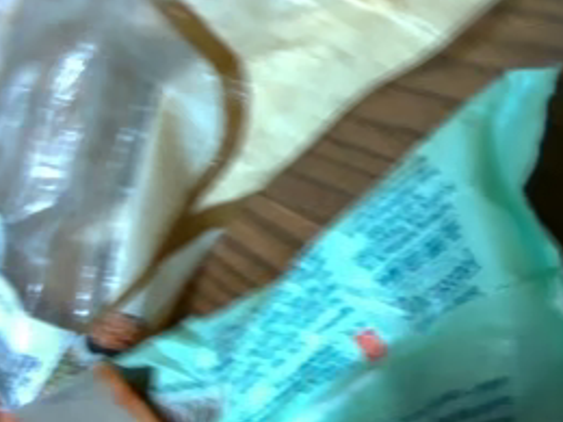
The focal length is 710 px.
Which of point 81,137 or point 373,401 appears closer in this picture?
point 373,401

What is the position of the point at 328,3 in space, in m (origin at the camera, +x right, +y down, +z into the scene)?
(0.009, -0.037, 0.126)

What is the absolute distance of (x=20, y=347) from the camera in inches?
7.33

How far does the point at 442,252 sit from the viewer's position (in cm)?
10.2

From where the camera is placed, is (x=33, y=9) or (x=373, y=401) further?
(x=33, y=9)

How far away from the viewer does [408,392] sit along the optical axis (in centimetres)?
10.1

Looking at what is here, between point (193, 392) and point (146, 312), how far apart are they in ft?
0.080

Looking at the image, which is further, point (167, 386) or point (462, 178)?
point (167, 386)

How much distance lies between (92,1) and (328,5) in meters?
0.059

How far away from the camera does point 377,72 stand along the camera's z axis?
13.2 cm

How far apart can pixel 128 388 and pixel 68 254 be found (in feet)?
0.115

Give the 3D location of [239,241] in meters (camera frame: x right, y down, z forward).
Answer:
(-0.009, 0.007, 0.176)

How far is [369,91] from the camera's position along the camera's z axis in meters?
0.144

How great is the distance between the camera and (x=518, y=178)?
0.339 feet

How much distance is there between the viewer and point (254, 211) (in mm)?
171

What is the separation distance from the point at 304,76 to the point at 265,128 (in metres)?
0.018

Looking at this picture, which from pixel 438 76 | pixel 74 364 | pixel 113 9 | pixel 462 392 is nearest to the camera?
pixel 462 392

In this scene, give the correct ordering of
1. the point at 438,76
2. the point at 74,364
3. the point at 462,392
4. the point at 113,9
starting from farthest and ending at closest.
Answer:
the point at 74,364
the point at 113,9
the point at 438,76
the point at 462,392

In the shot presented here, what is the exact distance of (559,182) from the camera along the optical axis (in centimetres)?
11.6

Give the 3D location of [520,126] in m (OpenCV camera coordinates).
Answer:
(0.037, -0.013, 0.105)

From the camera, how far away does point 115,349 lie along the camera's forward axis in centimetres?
18.0

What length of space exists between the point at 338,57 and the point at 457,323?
0.059 m

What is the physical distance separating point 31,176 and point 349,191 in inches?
3.05
